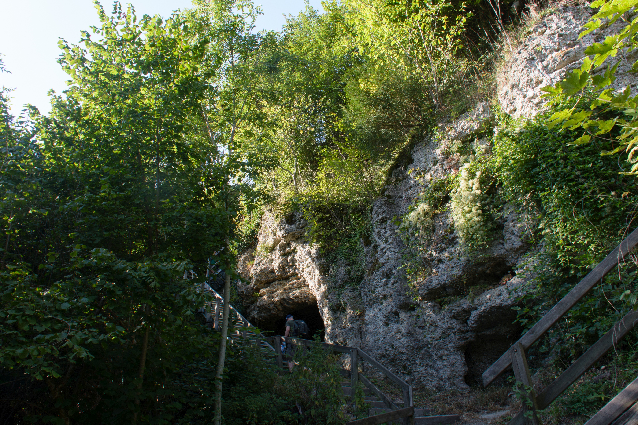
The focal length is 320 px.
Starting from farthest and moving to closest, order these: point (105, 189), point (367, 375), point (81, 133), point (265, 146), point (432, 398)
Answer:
point (265, 146) > point (367, 375) > point (432, 398) > point (81, 133) > point (105, 189)

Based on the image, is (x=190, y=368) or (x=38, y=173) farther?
(x=190, y=368)

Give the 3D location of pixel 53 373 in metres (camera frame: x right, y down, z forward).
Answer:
(-2.21, 1.34, 2.70)

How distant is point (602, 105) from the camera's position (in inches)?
196

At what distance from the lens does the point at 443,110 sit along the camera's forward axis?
30.1 feet

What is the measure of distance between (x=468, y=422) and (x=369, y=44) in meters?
10.3

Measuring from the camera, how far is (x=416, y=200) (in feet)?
28.2

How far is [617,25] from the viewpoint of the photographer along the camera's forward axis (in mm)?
6219

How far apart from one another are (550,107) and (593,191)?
1.83m

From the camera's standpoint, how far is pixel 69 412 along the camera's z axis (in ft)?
12.5

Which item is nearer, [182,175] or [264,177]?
[182,175]

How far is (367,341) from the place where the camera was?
8508 millimetres

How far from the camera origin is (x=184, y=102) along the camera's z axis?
5.58m

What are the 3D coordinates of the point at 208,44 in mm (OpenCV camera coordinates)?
(-3522, -5364, 10359)

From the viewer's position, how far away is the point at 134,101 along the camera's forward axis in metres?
5.14

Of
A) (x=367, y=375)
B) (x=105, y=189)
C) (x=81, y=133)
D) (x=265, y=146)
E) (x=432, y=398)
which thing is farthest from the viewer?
(x=265, y=146)

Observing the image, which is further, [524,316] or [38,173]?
[524,316]

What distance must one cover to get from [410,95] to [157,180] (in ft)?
25.1

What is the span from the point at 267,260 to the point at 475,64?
9399 millimetres

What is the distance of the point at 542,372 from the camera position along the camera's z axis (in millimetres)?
5410

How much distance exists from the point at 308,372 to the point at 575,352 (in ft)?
13.8

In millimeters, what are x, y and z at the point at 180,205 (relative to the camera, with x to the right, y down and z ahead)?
(-2006, -107, 4715)

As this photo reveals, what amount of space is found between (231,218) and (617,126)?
6647 mm
